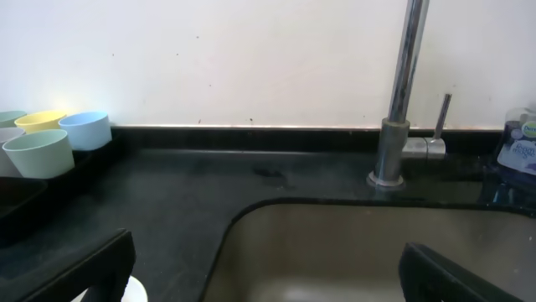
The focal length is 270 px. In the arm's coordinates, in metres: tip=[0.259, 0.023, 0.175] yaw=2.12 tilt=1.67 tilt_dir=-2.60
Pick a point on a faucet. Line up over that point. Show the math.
Faucet: pixel (401, 93)
Going straight down, the gripper lands: below the image
Gap right in the image: about 0.166 m
Gap up in the image: about 0.321 m
Image right, in the arm's axes = (cos(yaw), sin(yaw)) = (cos(2.12), sin(2.12)) = (-0.522, 0.853)
Image up, in the arm's axes = (-sin(yaw), cos(yaw)) = (-0.853, -0.522)
Move = gap right * image right + gap up * image up = 0.166 * (-0.522, 0.853) + 0.321 * (-0.853, -0.522) = (-0.360, -0.026) m
New position = tip + move = (0.259, 0.023) + (-0.360, -0.026) = (-0.101, -0.003) m
Distance to move = sqrt((-0.360)^2 + (-0.026)^2) = 0.361 m
Lined up before the move (within 0.02 m)? 0.361 >= 0.02, so no
